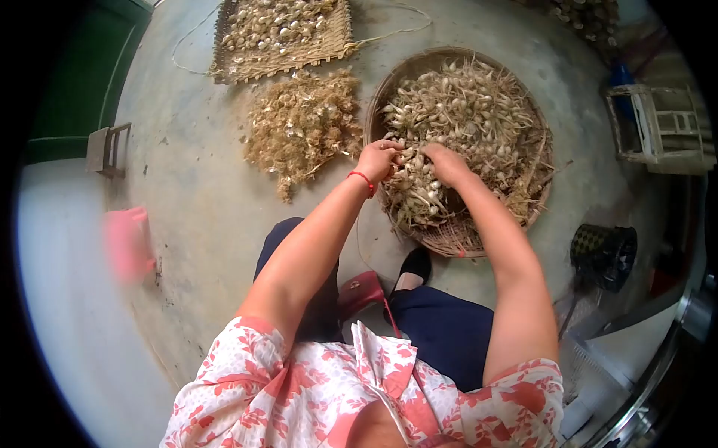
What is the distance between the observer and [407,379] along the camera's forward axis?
214 mm

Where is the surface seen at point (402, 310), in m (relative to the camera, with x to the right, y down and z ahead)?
(0.074, 0.208, 0.509)

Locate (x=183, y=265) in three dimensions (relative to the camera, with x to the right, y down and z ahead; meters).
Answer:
(-0.692, 0.162, 0.629)

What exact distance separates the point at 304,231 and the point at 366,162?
156 mm

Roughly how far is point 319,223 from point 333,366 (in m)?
0.191

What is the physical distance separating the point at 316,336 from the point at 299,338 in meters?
0.043

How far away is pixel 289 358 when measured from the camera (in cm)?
22.0

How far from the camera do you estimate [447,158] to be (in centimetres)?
44.4

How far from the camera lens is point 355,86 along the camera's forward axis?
0.528 m

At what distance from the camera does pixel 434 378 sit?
0.221m

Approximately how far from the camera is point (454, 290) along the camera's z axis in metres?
0.652

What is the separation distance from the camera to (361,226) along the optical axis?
59.2cm

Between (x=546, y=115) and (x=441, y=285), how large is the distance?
2.324 feet

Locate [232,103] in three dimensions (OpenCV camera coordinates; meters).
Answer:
(-0.413, -0.353, 0.530)

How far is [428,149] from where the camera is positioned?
493mm

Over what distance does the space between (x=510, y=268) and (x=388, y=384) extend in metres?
0.219

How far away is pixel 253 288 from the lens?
0.255 meters

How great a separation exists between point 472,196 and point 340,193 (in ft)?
0.757
